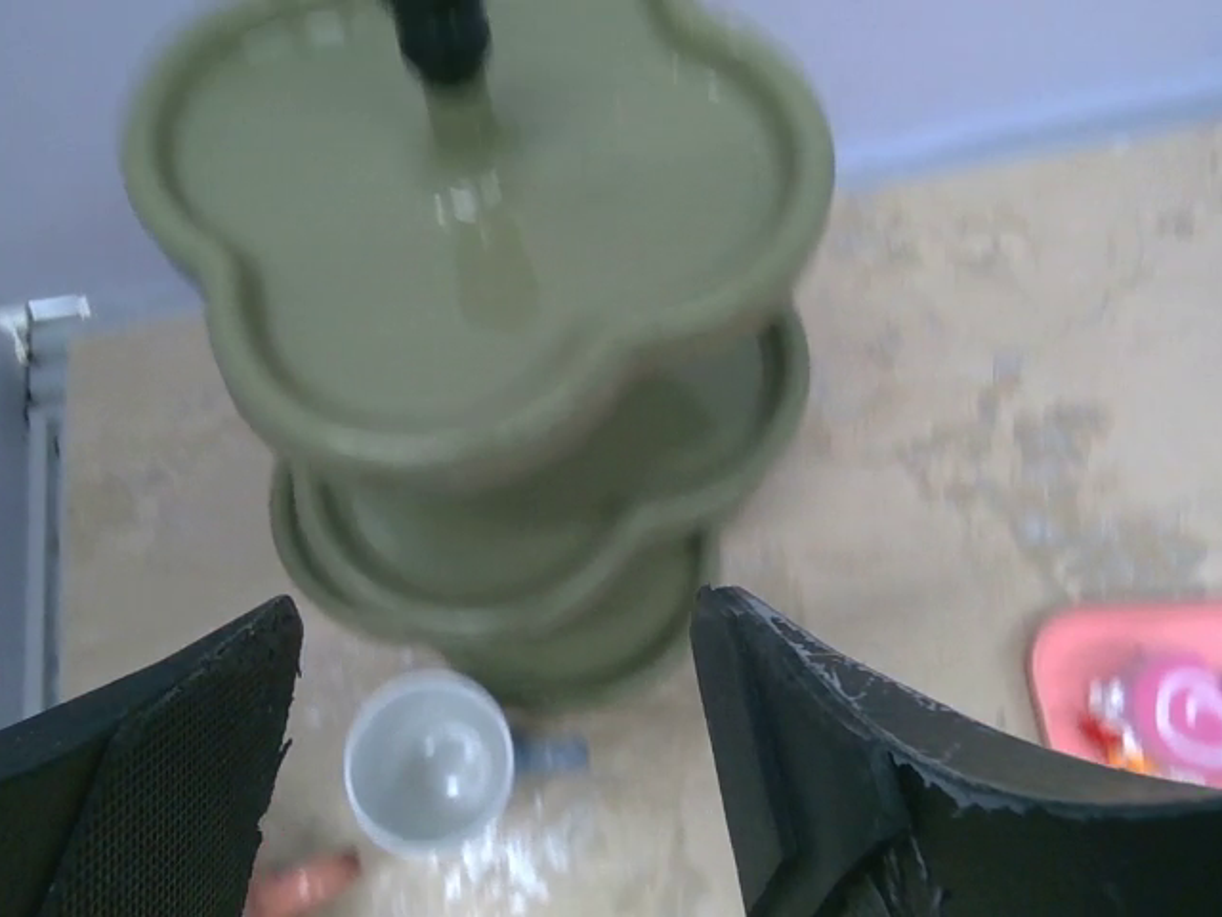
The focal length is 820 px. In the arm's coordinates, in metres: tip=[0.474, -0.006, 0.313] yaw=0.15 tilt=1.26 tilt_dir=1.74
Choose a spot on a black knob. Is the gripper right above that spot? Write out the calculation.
Black knob: pixel (453, 46)
Where the gripper would land: (552, 741)
Offset right in the picture ≈ -0.016 m
Offset up in the picture ≈ 0.134 m
Picture right, in the arm's axes = (cos(yaw), sin(yaw)) = (cos(0.15), sin(0.15)) = (0.989, 0.149)
Picture up, in the arm's axes = (-sin(yaw), cos(yaw)) = (-0.149, 0.989)
Move = offset right × picture right + offset up × picture up = -0.016 × (0.989, 0.149) + 0.134 × (-0.149, 0.989) = (-0.036, 0.130) m
Target = tip + move = (0.474, -0.006) + (-0.036, 0.130) = (0.438, 0.124) m
Length of the move = √((-0.036)² + 0.130²) = 0.135 m
Lined up (within 0.02 m)? 0.135 ≥ 0.02, so no
